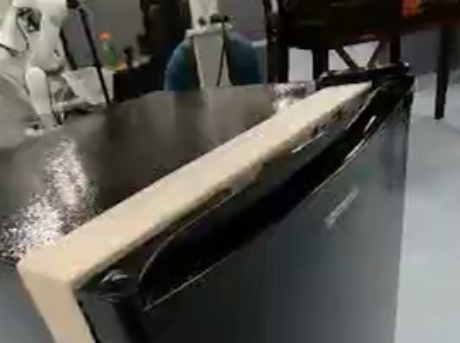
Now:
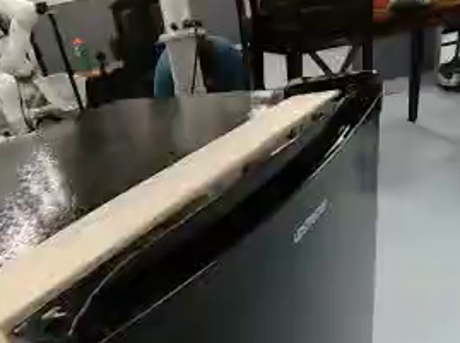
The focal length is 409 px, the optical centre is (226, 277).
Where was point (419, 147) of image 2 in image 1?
[446, 145]
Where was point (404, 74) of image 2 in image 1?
[432, 70]
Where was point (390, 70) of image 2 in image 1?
[419, 66]
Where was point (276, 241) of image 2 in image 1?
[310, 223]
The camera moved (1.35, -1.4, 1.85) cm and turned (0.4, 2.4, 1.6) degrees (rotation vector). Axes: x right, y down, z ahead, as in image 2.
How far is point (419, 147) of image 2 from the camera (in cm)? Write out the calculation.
Match in image 1: (446, 145)
Lens distortion: small
With the camera's turn undone = (446, 145) rotated by (-0.4, -2.4, -1.6) degrees = (420, 145)
Shift in y = 145 − 147 = -2 px, too small to triangulate
Estimated depth ≈ 251.9 cm
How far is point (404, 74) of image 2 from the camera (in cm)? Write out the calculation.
Match in image 1: (432, 70)
Lens distortion: small
With the camera's turn undone = (432, 70) rotated by (-0.4, -2.4, -1.6) degrees = (405, 72)
Shift in y = 72 − 74 = -2 px, too small to triangulate
Estimated depth ≈ 366.2 cm
